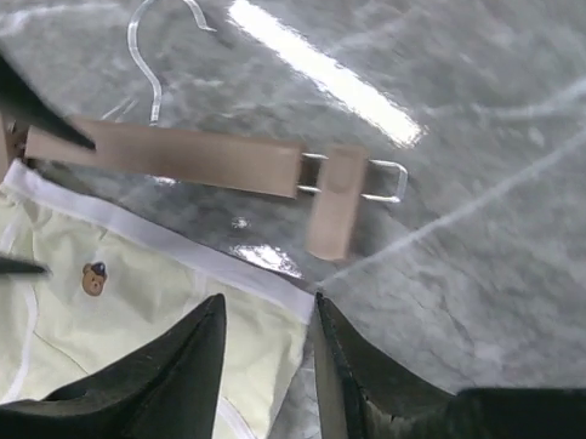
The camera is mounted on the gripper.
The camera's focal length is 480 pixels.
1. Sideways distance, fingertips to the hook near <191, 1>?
Left by 2.0 inches.
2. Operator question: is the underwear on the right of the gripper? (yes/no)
No.
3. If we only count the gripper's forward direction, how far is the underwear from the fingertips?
3.3 inches.
